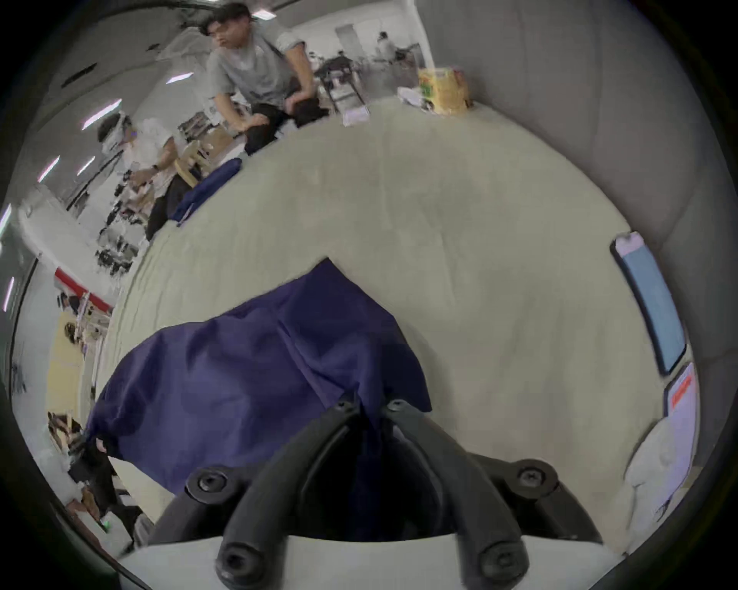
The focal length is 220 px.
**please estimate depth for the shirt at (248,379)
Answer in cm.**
16.5 cm

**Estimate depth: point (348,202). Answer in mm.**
275 mm

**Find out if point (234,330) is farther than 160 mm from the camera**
Yep

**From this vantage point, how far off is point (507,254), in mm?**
176 mm

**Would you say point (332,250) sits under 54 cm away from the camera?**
Yep

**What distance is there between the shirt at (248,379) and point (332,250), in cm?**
15.9 cm

